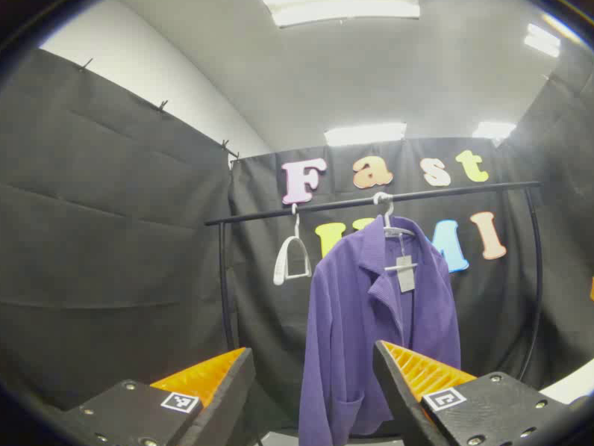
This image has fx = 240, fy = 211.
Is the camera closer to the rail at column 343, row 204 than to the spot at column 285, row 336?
yes
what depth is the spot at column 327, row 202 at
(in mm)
1329
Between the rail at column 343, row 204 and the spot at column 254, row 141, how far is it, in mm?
2392
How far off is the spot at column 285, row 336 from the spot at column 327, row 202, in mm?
850
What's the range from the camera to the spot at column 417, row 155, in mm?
1244
